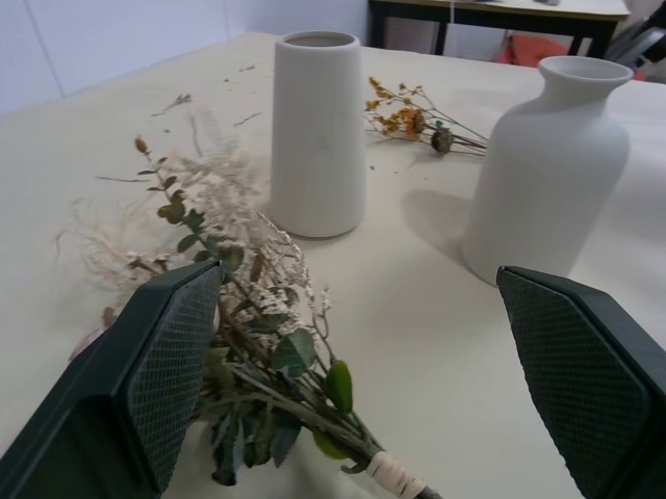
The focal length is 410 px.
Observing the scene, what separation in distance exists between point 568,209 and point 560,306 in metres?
0.187

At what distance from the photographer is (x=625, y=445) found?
0.061 meters

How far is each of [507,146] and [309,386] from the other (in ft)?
0.605

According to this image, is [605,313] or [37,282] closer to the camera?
[605,313]

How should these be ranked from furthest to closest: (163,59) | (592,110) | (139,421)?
(163,59)
(592,110)
(139,421)

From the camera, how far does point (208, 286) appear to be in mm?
94

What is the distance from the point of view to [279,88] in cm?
26.8

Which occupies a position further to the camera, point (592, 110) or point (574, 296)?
point (592, 110)

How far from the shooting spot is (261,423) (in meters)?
0.171

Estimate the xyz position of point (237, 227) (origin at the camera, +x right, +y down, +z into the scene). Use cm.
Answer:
(-5.2, -1.3, 22.6)

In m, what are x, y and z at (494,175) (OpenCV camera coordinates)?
(0.103, -0.048, 0.261)

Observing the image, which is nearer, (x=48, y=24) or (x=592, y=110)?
(x=592, y=110)

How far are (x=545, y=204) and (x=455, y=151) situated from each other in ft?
0.652

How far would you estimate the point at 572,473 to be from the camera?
0.072 metres

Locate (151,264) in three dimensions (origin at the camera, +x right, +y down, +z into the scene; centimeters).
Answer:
(-9.9, 0.8, 22.4)

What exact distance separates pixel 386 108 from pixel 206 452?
442 millimetres

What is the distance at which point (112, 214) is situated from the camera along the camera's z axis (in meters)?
0.331

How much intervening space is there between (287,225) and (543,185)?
177 millimetres

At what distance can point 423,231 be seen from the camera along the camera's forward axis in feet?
1.048

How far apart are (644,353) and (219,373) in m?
0.150

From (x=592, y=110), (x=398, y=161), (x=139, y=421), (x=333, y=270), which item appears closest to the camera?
(x=139, y=421)

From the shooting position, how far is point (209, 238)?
0.214 meters

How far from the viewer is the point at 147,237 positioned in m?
0.307
